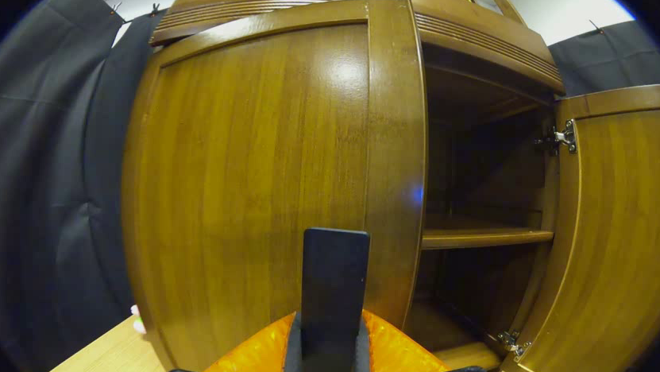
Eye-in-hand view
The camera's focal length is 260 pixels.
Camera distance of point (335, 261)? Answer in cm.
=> 11
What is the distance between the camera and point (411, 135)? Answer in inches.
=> 6
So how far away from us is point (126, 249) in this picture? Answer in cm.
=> 19
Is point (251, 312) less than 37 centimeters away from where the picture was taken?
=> Yes.
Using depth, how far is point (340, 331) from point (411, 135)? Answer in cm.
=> 13
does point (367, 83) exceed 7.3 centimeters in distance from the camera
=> Yes.
